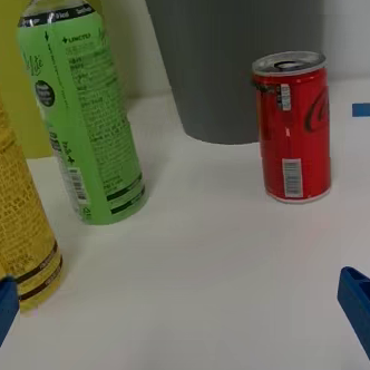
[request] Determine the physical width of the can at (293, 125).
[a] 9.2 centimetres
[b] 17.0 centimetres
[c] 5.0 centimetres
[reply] [c] 5.0 centimetres
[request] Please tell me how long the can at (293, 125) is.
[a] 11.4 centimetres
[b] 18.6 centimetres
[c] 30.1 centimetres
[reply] [a] 11.4 centimetres
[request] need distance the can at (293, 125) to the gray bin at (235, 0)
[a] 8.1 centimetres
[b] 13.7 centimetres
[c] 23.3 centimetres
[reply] [b] 13.7 centimetres
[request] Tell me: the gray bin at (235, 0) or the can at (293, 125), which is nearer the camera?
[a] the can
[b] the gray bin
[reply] [a] the can
